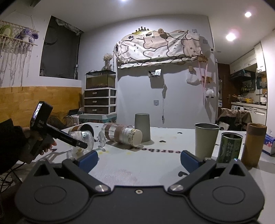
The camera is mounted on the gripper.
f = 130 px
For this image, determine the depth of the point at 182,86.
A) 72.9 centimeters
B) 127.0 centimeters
B
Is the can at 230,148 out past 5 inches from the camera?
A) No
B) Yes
B
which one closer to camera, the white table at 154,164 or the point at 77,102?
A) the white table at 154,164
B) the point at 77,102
A
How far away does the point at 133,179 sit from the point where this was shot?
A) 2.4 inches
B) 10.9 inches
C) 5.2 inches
B
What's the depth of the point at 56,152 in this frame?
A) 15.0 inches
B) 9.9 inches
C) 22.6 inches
A
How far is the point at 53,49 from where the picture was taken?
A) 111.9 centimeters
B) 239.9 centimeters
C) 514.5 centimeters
A
